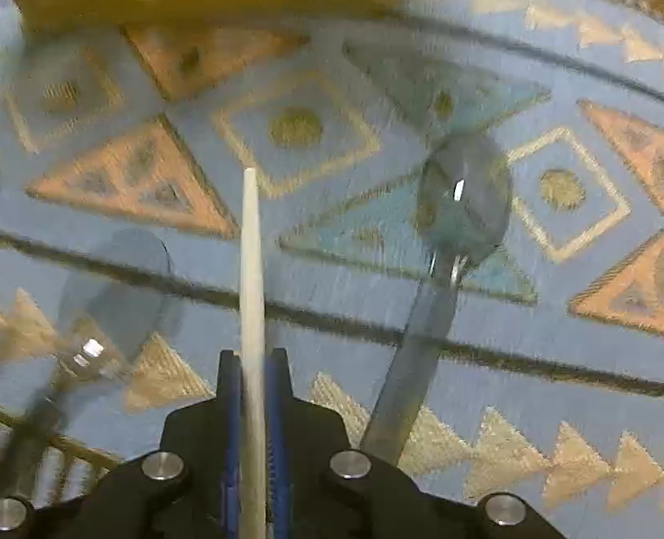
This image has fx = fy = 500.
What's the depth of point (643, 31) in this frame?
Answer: 0.21 m, roughly.
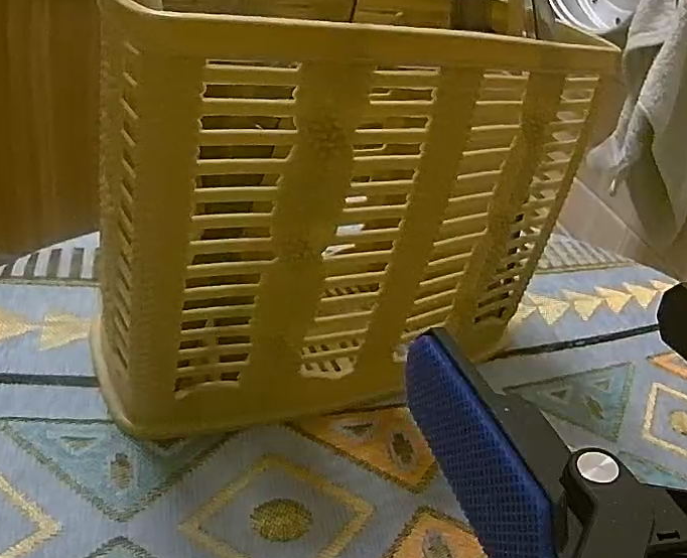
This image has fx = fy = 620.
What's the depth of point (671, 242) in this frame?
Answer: 0.65 m, roughly.
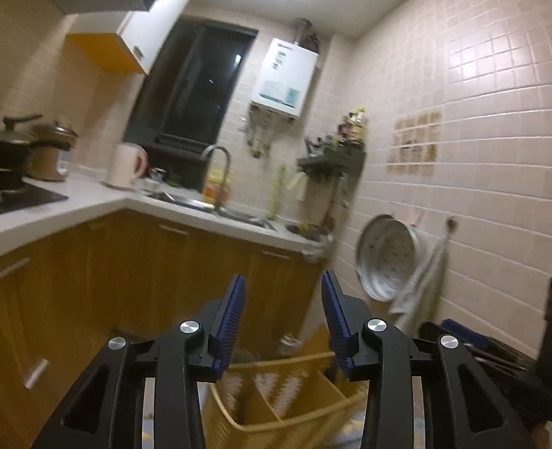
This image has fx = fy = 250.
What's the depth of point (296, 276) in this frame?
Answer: 1.26 m, roughly.
